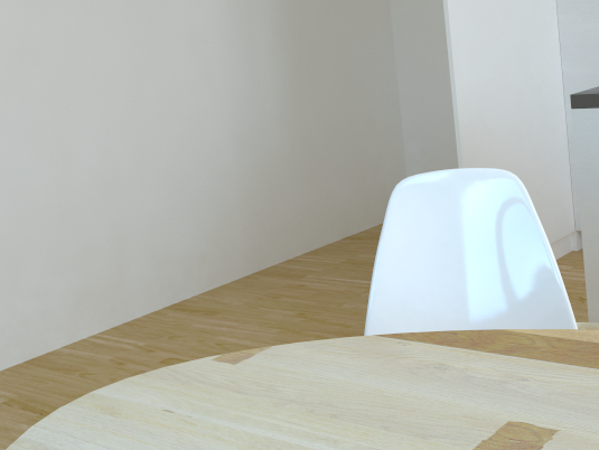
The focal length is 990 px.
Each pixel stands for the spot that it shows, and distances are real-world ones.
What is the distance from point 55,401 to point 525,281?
2.13 metres

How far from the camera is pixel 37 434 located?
4.40 feet

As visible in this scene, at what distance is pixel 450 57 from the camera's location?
12.8 feet

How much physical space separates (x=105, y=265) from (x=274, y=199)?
1.13 metres

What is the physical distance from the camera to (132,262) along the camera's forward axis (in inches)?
176

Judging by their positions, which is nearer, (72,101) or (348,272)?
(72,101)

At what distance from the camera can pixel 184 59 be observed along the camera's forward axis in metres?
4.62

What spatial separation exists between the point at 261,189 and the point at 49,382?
5.51 ft

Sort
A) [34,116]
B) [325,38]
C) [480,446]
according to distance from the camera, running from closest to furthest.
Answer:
1. [480,446]
2. [34,116]
3. [325,38]

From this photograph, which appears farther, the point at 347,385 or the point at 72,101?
the point at 72,101

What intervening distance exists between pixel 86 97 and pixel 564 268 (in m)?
2.26

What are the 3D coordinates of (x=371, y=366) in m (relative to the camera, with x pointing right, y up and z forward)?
(0.10, -0.20, 1.46)

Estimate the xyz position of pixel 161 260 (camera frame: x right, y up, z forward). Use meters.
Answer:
(-0.63, -0.16, 4.59)

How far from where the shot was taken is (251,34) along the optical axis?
195 inches

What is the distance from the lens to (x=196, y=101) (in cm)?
470

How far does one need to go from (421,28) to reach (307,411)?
15.5ft

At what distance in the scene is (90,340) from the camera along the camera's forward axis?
13.9ft

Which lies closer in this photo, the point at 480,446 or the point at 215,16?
the point at 480,446

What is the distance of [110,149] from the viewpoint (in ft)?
14.2

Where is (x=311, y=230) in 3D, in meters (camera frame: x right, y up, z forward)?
(0.07, -0.02, 5.41)

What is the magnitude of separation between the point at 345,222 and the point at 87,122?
1.88 metres

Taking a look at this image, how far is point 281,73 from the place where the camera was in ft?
16.9

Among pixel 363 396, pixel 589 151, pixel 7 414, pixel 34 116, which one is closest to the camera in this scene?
pixel 363 396
